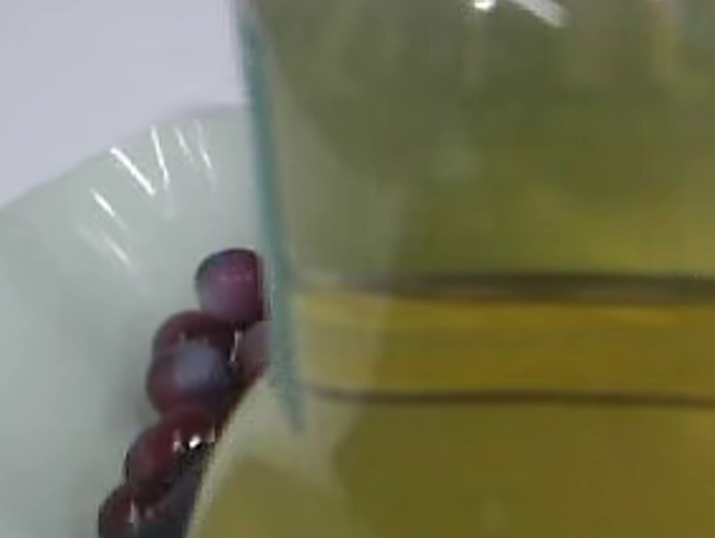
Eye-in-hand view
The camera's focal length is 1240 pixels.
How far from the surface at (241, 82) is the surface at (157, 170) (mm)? 157 millimetres
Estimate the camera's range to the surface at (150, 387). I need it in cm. 28.6 centimetres
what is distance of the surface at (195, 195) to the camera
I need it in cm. 33.1 centimetres
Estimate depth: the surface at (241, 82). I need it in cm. 48.0 centimetres
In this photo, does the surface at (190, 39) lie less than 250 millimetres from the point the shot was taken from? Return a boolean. false
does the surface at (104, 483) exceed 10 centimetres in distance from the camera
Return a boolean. true
